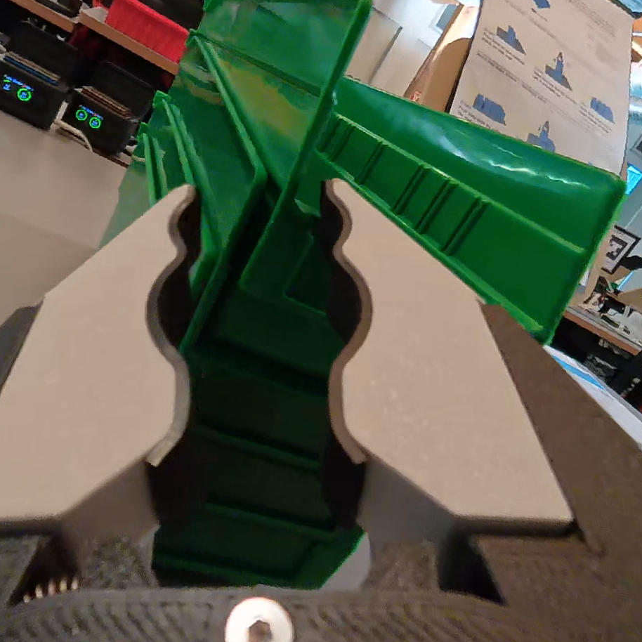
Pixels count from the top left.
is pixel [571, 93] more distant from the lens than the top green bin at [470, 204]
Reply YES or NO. YES
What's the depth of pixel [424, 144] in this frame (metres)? 0.261 meters
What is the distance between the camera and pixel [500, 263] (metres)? 0.206 meters
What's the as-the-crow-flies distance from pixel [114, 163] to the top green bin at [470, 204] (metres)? 0.518 meters
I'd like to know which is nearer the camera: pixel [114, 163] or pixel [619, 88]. pixel [114, 163]
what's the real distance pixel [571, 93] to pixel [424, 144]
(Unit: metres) 0.592 meters
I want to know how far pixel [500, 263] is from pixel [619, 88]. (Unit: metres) 0.754 meters
